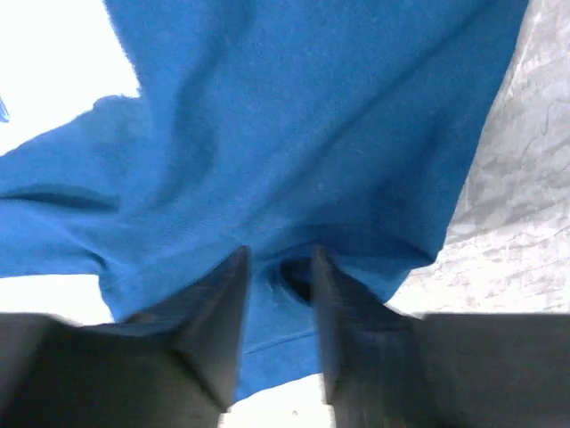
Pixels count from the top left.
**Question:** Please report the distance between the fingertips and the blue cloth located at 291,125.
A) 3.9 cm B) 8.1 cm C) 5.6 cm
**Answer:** C)

